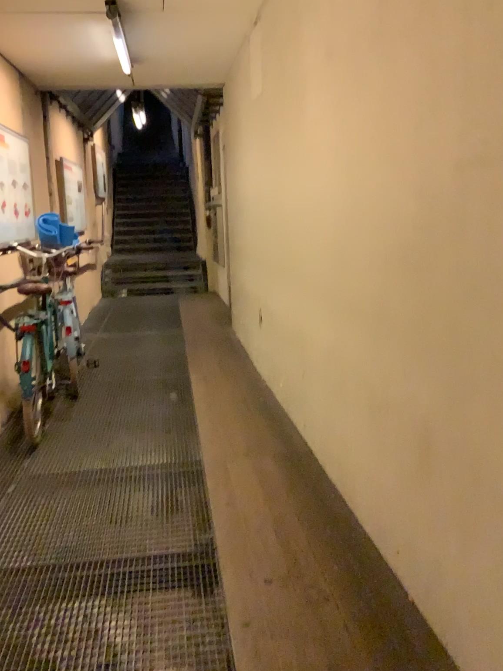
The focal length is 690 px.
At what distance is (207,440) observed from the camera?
4.05 metres

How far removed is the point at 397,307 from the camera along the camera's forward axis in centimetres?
228

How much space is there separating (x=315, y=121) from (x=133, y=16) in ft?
5.83

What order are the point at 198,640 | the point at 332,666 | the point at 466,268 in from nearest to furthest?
the point at 466,268, the point at 332,666, the point at 198,640

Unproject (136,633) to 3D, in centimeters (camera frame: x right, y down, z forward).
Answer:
(-36, 93, 222)

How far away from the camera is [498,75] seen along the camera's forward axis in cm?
153

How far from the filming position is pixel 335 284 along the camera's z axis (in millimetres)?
3047

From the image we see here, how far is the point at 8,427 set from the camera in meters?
4.19

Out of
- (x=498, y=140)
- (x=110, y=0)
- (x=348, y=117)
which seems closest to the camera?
(x=498, y=140)

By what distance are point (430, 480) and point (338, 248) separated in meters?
1.20

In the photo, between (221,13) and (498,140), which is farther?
(221,13)

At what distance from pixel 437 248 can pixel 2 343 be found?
319 cm

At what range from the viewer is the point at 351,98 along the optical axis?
264 centimetres

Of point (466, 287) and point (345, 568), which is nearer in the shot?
point (466, 287)

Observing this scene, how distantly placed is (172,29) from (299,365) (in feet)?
8.16

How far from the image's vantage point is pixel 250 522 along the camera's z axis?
9.71ft

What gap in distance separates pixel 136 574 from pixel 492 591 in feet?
4.40

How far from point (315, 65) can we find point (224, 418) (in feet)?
7.49

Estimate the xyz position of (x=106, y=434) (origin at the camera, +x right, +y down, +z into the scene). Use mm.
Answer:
(-872, 596, 4219)

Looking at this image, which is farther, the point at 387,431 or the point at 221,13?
the point at 221,13

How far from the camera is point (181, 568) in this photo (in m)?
2.60

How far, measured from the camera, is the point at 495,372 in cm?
163

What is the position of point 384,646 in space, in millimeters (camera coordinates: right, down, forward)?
(397, 927, 2115)
